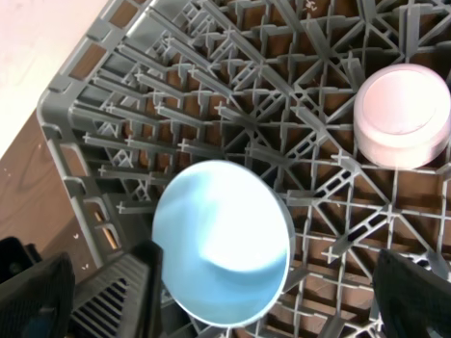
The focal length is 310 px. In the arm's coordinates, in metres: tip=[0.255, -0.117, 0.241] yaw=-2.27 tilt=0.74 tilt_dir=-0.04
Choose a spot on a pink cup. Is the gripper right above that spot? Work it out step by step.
Pink cup: pixel (404, 100)
Spot straight below the gripper: (347, 229)
Offset right in the image ≈ 0.052 m
Offset up in the image ≈ 0.090 m
Image right, in the arm's axes = (cos(yaw), sin(yaw)) = (cos(-2.27), sin(-2.27)) = (-0.644, -0.765)
Image up, in the arm's axes = (-sin(yaw), cos(yaw)) = (0.765, -0.644)
Move = offset right × image right + offset up × image up = 0.052 × (-0.644, -0.765) + 0.090 × (0.765, -0.644) = (0.035, -0.098) m
Goal = tip + move = (0.255, -0.117) + (0.035, -0.098) = (0.290, -0.215) m
Length of the move = √(0.035² + (-0.098)²) = 0.104 m
Lined up (within 0.02 m)? 0.104 ≥ 0.02, so no
